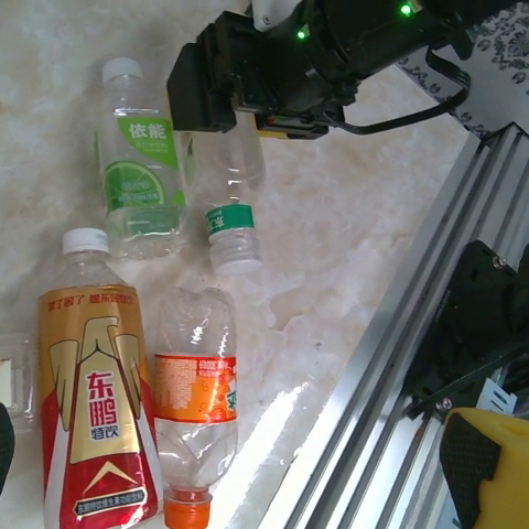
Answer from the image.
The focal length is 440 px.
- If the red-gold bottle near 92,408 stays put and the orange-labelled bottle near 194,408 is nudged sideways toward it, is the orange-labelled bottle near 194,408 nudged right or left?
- Left.
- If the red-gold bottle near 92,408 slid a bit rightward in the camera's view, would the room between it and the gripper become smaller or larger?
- Smaller.
